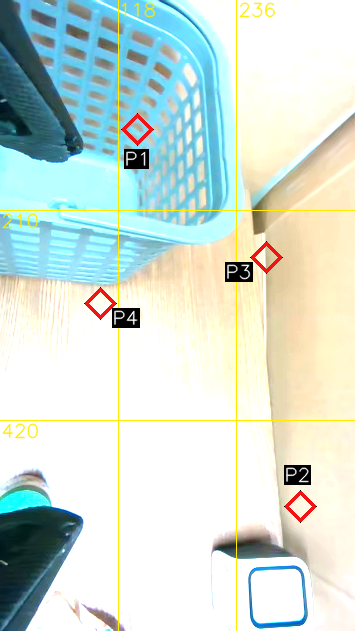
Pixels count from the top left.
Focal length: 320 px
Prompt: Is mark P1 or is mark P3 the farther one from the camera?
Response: Mark P3.

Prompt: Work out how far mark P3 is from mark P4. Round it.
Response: Approx. 39 cm.

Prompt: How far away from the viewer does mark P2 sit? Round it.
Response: Approx. 54 cm.

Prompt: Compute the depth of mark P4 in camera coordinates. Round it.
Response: Approx. 53 cm.

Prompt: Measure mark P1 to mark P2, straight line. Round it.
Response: Approx. 67 cm.

